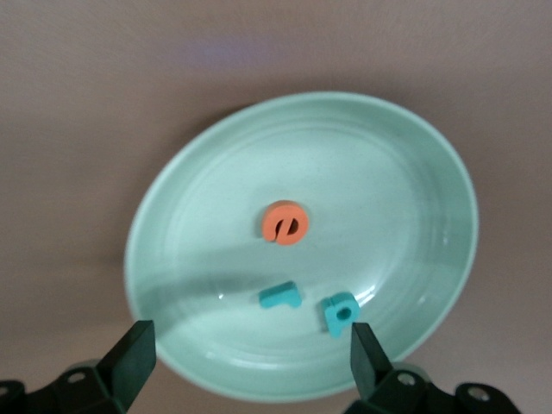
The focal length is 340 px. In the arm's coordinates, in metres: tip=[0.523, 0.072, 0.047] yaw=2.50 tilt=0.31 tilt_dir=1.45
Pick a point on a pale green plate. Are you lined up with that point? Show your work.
Pale green plate: pixel (382, 185)
Where the gripper would land: (247, 277)
Error right in the image ≈ 0.082 m
Error up in the image ≈ 0.055 m
Image right, in the arm's axes = (cos(yaw), sin(yaw)) = (cos(2.50), sin(2.50)) = (-0.801, 0.598)
Image up, in the arm's axes = (-sin(yaw), cos(yaw)) = (-0.598, -0.801)
Move = error right × image right + error up × image up = 0.082 × (-0.801, 0.598) + 0.055 × (-0.598, -0.801) = (-0.099, 0.005) m
New position = tip + move = (0.523, 0.072) + (-0.099, 0.005) = (0.424, 0.077) m
Length of the move = √((-0.099)² + 0.005²) = 0.099 m
Lined up (within 0.02 m)? 0.099 ≥ 0.02, so no
